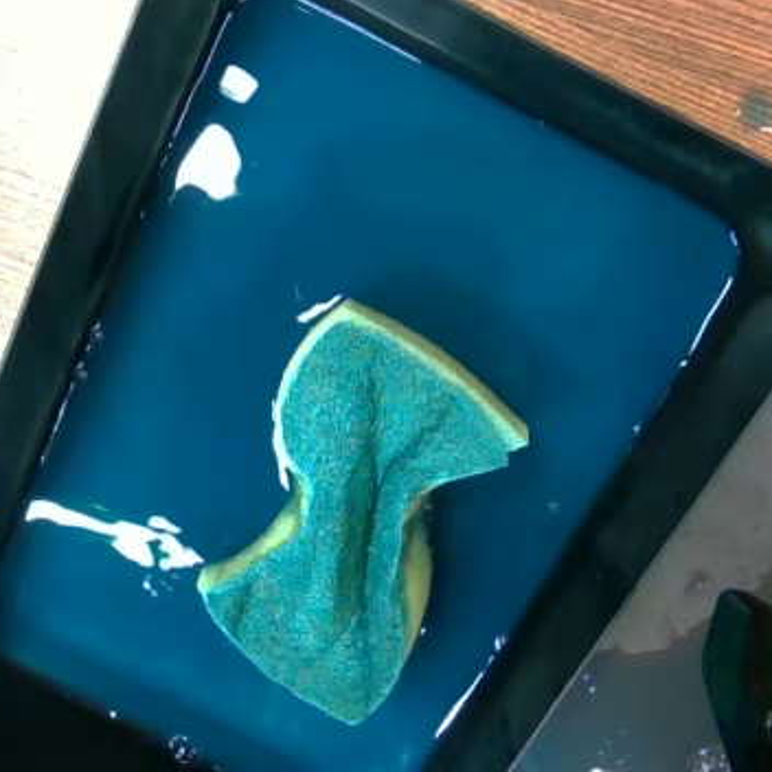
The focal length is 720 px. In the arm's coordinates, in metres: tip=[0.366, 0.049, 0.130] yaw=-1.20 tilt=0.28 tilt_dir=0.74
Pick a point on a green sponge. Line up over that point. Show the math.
Green sponge: pixel (391, 424)
Going straight down, the gripper lands at: (390, 426)
Error right in the picture: about 0.000 m
Error up in the picture: about 0.001 m
Picture right, in the arm's axes = (cos(yaw), sin(yaw)) = (cos(-1.20), sin(-1.20)) = (0.362, -0.932)
Picture up, in the arm's axes = (-sin(yaw), cos(yaw)) = (0.932, 0.362)
Move = error right * picture right + error up * picture up = 0.000 * (0.362, -0.932) + 0.001 * (0.932, 0.362) = (0.001, 0.000) m
Target = tip + move = (0.366, 0.049) + (0.001, 0.000) = (0.367, 0.049) m
Length of the move = sqrt(0.001^2 + 0.000^2) = 0.001 m
Already lined up (within 0.02 m)? 0.001 < 0.02, so yes
